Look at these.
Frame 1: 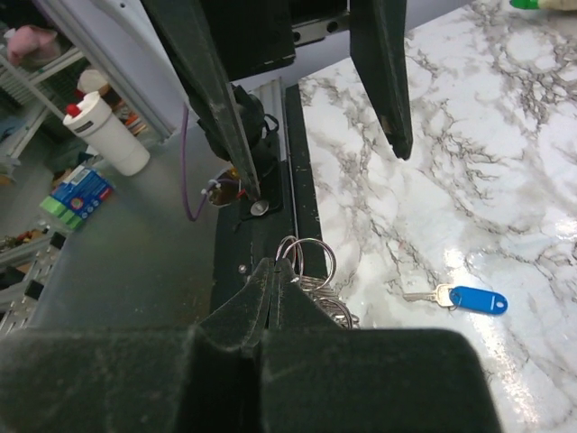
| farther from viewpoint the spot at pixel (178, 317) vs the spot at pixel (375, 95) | The spot at pixel (178, 317). |
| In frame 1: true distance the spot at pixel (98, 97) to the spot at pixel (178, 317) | 19.1 inches. |
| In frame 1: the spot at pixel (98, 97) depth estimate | 27.1 inches. |
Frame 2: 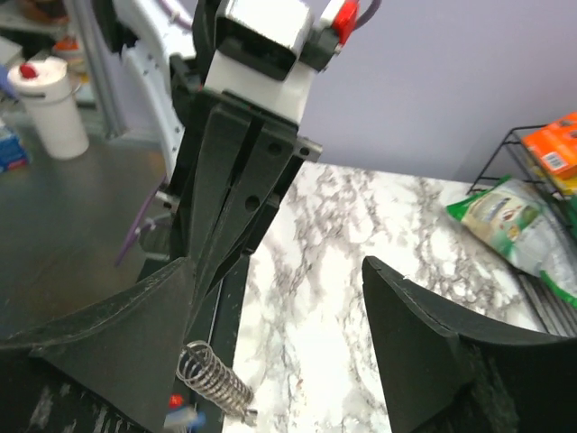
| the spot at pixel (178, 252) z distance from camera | 8.8 inches. |
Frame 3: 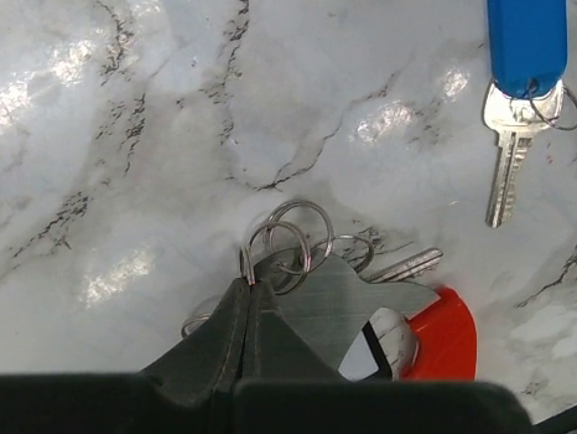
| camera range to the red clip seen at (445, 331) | 6.9 inches. |
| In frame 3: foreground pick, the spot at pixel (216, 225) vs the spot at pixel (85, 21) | The spot at pixel (85, 21). |
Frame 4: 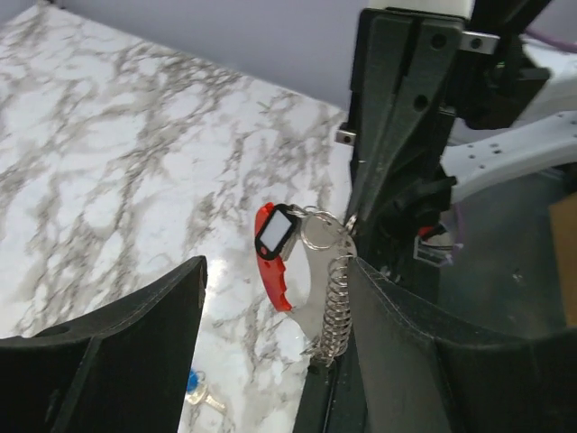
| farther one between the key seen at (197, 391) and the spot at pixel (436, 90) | The key seen at (197, 391). |
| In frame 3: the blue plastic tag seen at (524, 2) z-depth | 5.6 inches. |
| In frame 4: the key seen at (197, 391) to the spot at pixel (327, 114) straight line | 20.8 inches. |
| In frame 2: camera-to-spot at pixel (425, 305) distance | 3.5 inches. |
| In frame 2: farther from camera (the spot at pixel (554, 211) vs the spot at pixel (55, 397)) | The spot at pixel (554, 211). |
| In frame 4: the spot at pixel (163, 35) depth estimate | 29.0 inches. |
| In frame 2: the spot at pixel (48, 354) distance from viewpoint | 2.4 inches. |
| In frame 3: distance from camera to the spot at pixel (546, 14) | 5.7 inches. |
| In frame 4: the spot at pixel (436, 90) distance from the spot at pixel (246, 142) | 17.7 inches. |
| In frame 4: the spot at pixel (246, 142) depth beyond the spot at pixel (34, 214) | 5.7 inches. |
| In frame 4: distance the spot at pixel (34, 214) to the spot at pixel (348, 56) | 23.1 inches. |
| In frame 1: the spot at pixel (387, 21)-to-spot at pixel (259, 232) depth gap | 15.0 inches. |
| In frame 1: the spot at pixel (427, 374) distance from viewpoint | 1.2 inches. |
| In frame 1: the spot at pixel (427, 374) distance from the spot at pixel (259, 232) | 19.0 inches. |
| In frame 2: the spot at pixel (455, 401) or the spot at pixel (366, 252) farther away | The spot at pixel (366, 252). |
